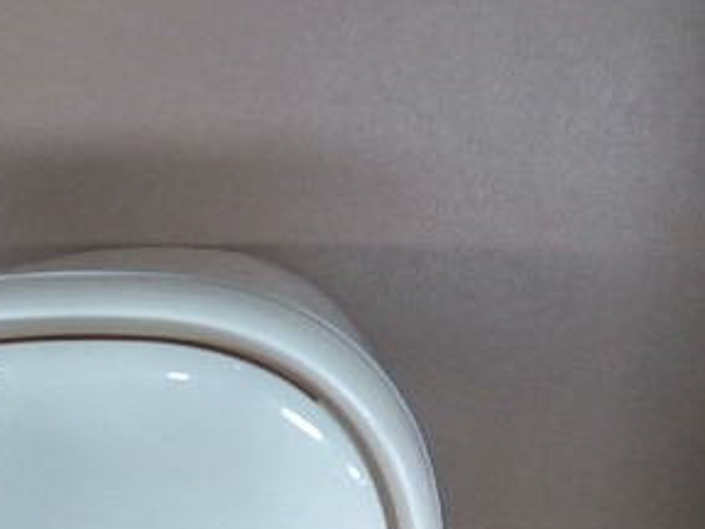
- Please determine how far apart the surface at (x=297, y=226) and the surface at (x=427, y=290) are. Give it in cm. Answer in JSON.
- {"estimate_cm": 4.5}
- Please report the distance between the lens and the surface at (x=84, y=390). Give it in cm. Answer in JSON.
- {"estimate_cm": 15.5}
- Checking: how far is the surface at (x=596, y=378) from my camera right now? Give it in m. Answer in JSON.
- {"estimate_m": 0.302}
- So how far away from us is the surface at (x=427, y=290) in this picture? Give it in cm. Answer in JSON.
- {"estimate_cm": 29.7}
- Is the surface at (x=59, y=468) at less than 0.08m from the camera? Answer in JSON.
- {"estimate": false}
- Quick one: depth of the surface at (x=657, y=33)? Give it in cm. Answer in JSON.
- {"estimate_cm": 29.2}
